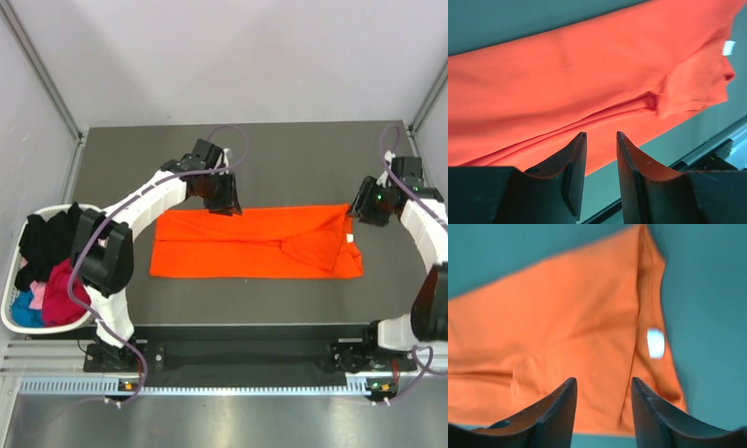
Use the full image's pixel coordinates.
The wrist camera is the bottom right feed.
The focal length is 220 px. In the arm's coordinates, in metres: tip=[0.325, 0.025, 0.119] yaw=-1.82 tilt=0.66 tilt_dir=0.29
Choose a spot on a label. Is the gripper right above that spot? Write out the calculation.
Label: at (655, 343)
Where the gripper would land: (639, 342)
Offset right in the picture ≈ 0.018 m
Offset up in the picture ≈ 0.003 m
Picture right, in the arm's axes = (cos(yaw), sin(yaw)) = (cos(-1.82), sin(-1.82)) = (-0.247, -0.969)
Picture up, in the arm's axes = (-sin(yaw), cos(yaw)) = (0.969, -0.247)
Move = offset right * picture right + offset up * picture up = 0.018 * (-0.247, -0.969) + 0.003 * (0.969, -0.247) = (-0.002, -0.018) m
Goal = tip + move = (0.325, 0.025) + (-0.002, -0.018) = (0.323, 0.007) m
Distance to move = sqrt((-0.002)^2 + (-0.018)^2) = 0.018 m
Lined up (within 0.02 m)? 0.018 < 0.02, so yes
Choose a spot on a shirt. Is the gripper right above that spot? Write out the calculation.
Shirt: at (558, 338)
Where the gripper would land: (639, 342)
Offset right in the picture ≈ -0.098 m
Offset up in the picture ≈ -0.004 m
Picture right, in the arm's axes = (cos(yaw), sin(yaw)) = (cos(-1.82), sin(-1.82)) = (-0.247, -0.969)
Picture up, in the arm's axes = (-sin(yaw), cos(yaw)) = (0.969, -0.247)
Move = offset right * picture right + offset up * picture up = -0.098 * (-0.247, -0.969) + (-0.004) * (0.969, -0.247) = (0.020, 0.096) m
Goal = tip + move = (0.325, 0.025) + (0.020, 0.096) = (0.345, 0.121) m
Distance to move = sqrt(0.020^2 + 0.096^2) = 0.098 m
Lined up (within 0.02 m)? 0.098 >= 0.02, so no
